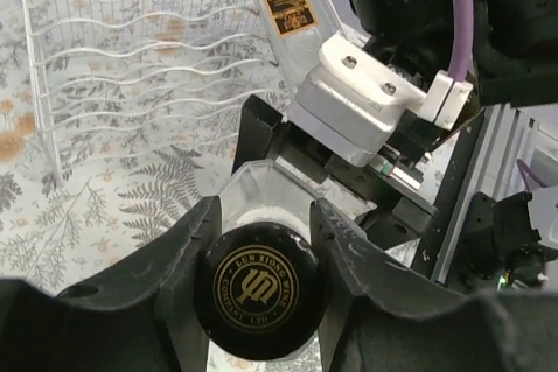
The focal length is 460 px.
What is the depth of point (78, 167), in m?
0.57
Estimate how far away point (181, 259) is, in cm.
9.1
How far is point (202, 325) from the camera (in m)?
0.10
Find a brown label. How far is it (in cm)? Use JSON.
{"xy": [292, 13], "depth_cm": 50.4}
